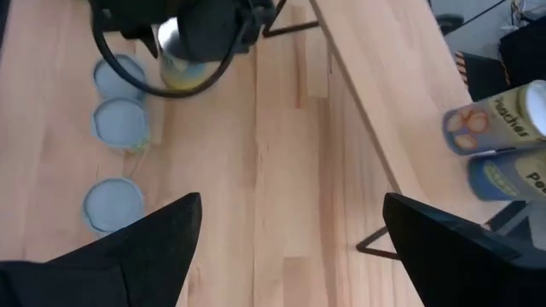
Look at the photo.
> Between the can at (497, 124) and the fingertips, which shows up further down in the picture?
the fingertips
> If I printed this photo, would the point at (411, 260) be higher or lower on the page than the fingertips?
lower
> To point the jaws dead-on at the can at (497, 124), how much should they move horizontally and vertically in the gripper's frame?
right: 254 mm; down: 20 mm
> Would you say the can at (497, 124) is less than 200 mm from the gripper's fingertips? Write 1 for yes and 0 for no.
0
